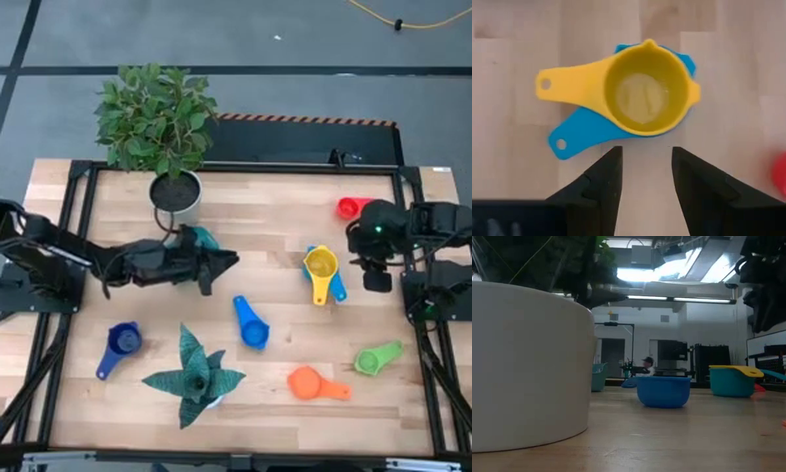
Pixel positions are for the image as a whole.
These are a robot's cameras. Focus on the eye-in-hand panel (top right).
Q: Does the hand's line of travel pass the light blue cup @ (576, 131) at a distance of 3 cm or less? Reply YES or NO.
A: NO
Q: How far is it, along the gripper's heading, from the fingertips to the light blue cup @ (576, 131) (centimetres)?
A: Still 8.2 cm.
